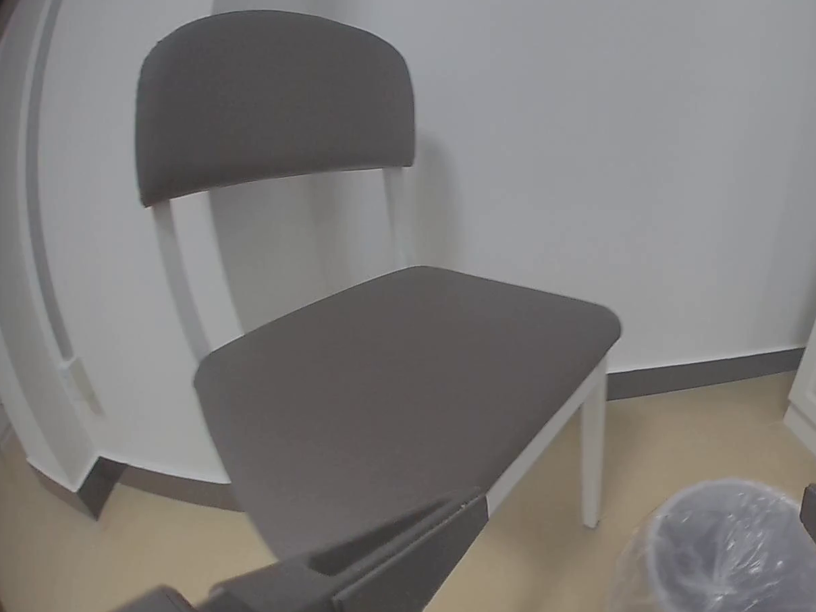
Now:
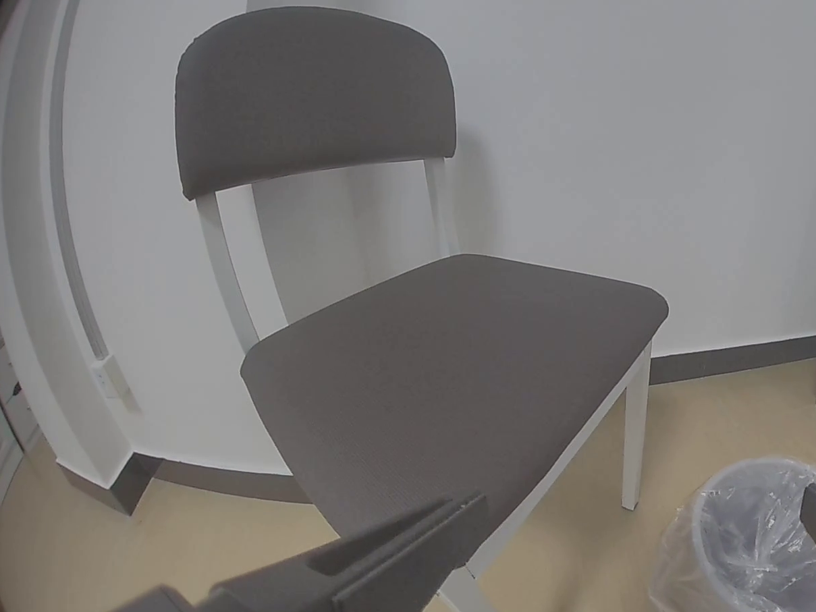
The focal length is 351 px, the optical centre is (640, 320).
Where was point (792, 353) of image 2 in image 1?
[759, 368]
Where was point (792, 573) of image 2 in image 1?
[753, 595]
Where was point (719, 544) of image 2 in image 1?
[676, 567]
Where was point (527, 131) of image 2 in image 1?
[490, 142]
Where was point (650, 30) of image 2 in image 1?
[618, 42]
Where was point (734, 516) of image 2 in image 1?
[692, 539]
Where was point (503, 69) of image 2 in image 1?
[468, 78]
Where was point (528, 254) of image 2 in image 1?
[489, 266]
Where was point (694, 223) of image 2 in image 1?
[658, 238]
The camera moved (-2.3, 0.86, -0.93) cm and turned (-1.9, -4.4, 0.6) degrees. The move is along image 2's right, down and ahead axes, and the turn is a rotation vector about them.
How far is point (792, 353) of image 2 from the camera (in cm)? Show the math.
Same point in image 1: (759, 368)
Lens distortion: too large to triangulate
Estimated depth ~ 108.1 cm
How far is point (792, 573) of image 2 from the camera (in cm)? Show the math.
Same point in image 1: (753, 595)
Lens distortion: too large to triangulate
Estimated depth ~ 37.7 cm
